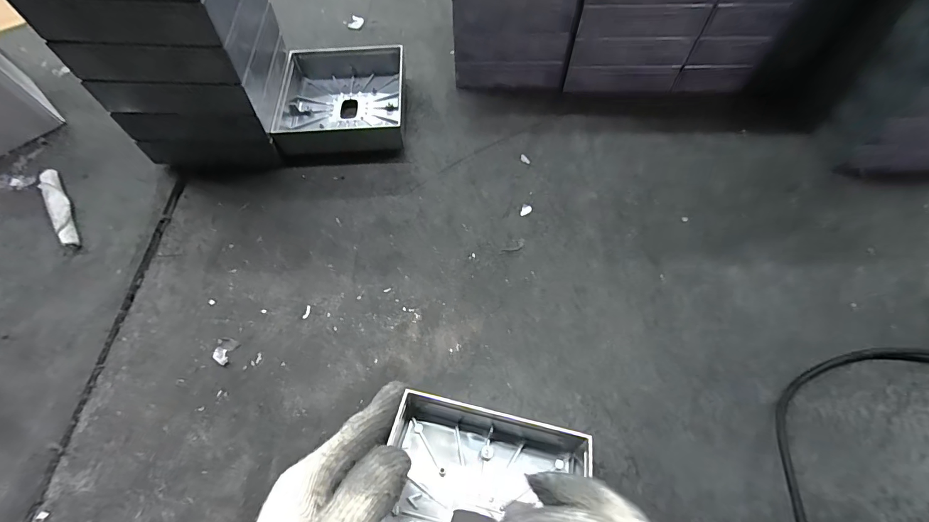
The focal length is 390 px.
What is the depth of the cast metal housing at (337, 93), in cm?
44.8
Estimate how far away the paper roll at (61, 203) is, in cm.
39.5
